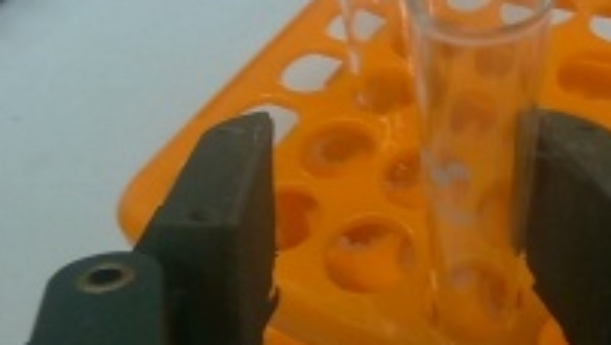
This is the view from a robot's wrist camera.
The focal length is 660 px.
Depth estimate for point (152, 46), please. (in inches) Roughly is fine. 11
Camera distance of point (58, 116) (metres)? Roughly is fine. 0.27
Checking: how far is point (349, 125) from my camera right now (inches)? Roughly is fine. 6
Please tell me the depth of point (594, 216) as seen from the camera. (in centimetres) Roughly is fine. 8
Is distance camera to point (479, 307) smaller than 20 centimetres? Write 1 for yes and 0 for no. 1
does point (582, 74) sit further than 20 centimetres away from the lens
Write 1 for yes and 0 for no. 0
